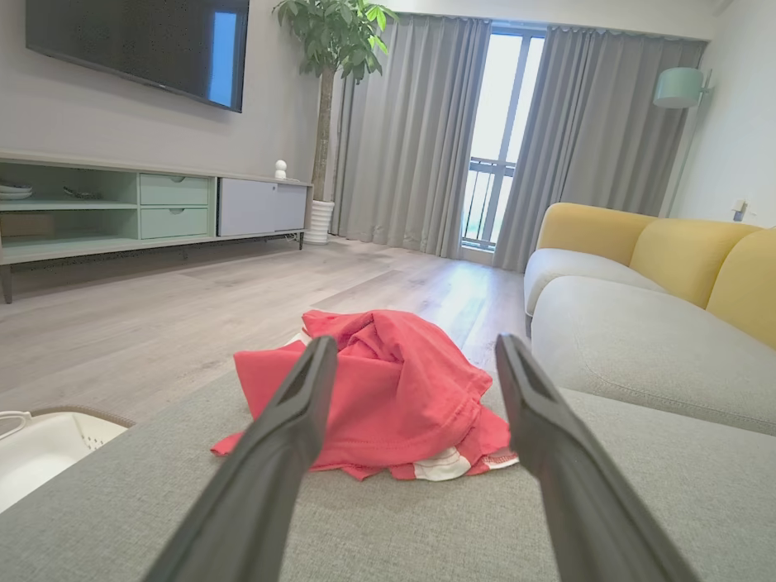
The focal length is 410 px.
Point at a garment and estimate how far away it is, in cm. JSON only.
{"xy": [397, 398], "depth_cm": 29.8}
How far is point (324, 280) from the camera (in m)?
2.319
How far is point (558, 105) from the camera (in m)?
3.365
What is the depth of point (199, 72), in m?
2.140
